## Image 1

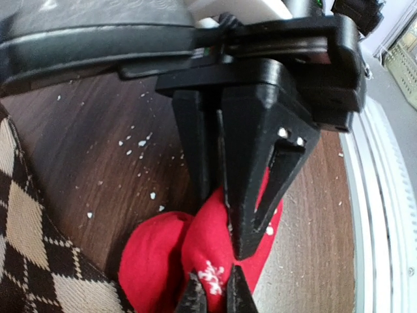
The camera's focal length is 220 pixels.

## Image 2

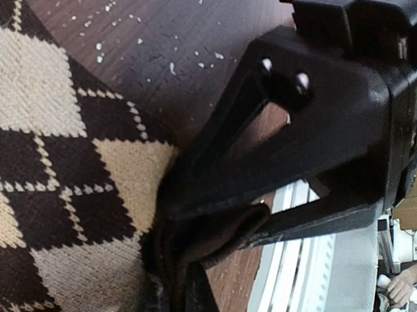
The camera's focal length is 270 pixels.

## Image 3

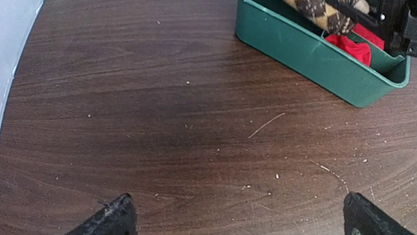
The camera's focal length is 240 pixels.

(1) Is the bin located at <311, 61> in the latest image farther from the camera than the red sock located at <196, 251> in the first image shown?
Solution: Yes
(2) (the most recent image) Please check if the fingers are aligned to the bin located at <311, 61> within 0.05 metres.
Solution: No
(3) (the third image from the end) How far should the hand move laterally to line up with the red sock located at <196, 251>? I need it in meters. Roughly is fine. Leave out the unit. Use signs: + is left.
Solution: +0.01
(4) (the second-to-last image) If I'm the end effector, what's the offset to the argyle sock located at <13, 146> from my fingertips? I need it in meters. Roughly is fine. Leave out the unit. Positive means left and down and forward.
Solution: (+0.05, -0.06, +0.00)
